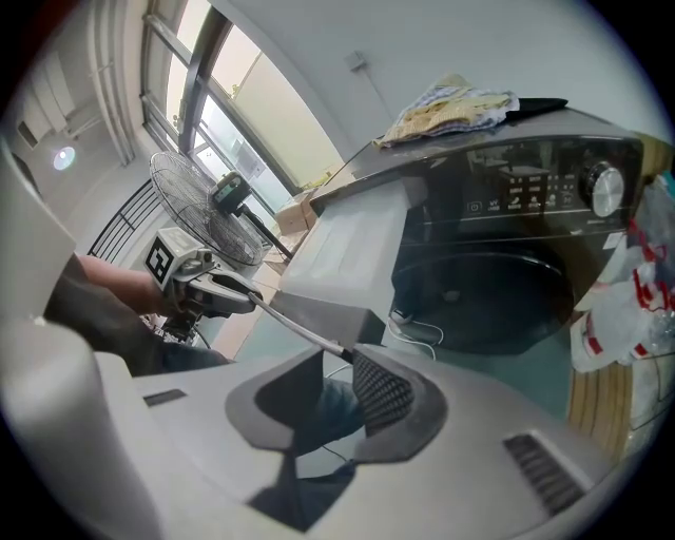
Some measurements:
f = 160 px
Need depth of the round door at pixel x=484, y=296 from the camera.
0.26 m.
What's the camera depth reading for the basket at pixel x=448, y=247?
The camera can't see the basket from here.
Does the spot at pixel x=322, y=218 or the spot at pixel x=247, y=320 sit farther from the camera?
The spot at pixel x=247, y=320.
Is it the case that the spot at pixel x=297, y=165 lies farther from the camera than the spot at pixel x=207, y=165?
No.
